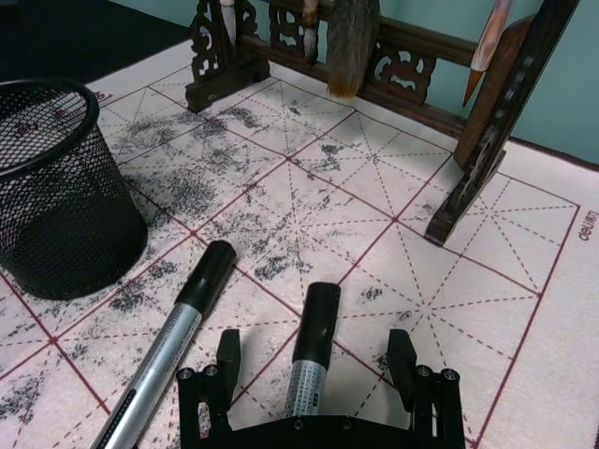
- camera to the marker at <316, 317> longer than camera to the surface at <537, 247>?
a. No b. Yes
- a.
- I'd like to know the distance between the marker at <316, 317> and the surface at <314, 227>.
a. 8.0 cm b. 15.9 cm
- a.
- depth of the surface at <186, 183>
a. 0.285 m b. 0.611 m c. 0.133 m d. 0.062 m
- a.
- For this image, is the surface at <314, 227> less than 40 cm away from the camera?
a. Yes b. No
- a.
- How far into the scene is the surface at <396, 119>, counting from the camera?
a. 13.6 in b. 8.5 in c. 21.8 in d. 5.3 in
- a.
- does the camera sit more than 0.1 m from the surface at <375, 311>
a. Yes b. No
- a.
